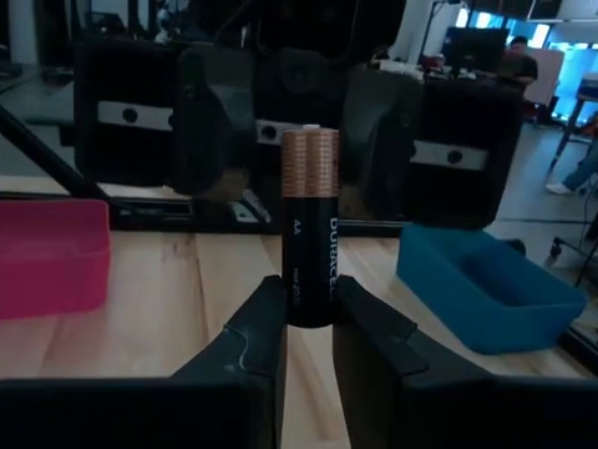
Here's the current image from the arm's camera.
On a crowded shelf, which would be harder to squeeze into a gap, the blue tray at (x=505, y=322) or the black-and-copper cylindrical battery at (x=310, y=144)?
Answer:
The blue tray
Someone mistakenly called the bigger of these two the smaller one. Which did they call smaller, the blue tray at (x=505, y=322) or the black-and-copper cylindrical battery at (x=310, y=144)?
Answer:
The blue tray
